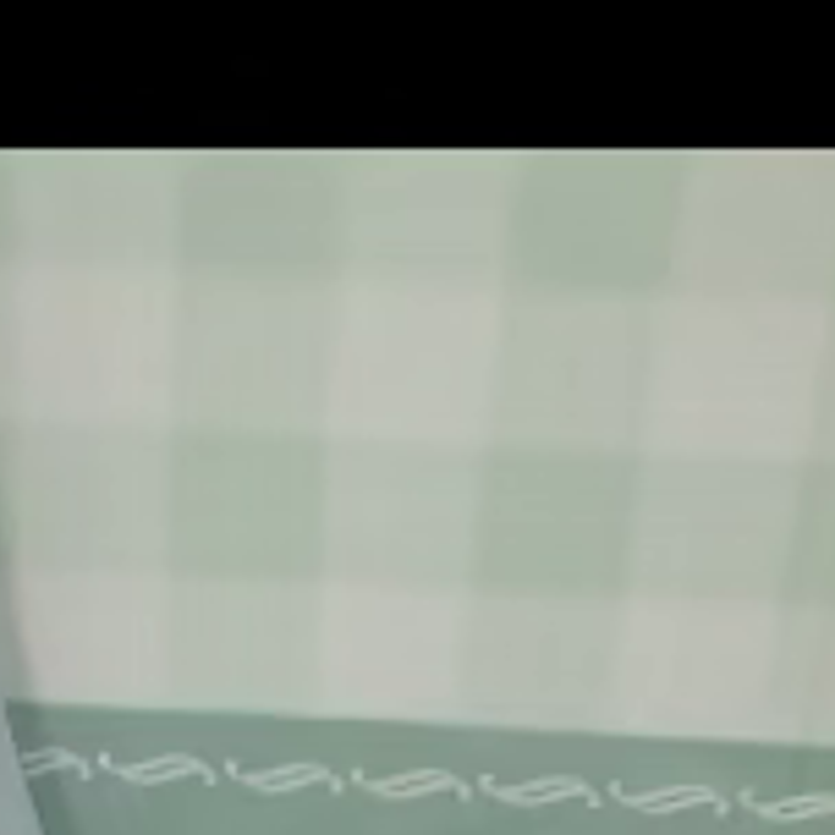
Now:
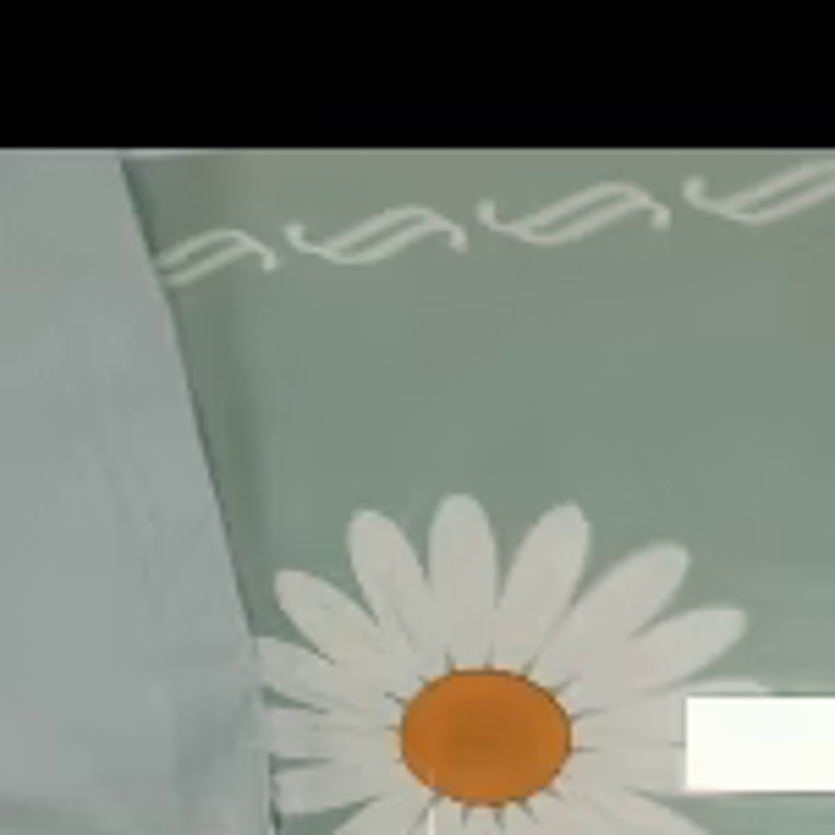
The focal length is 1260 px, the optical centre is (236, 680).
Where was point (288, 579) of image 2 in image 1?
out of view
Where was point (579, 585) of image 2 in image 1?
out of view
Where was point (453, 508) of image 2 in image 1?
out of view
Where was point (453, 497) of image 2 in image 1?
out of view
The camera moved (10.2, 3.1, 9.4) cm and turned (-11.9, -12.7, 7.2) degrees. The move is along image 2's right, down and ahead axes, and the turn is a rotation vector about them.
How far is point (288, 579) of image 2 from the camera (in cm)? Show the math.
In image 1: out of view, so can't triangulate
Estimated depth ≈ 27.9 cm
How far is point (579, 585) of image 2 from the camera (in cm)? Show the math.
In image 1: out of view, so can't triangulate
Estimated depth ≈ 26.6 cm
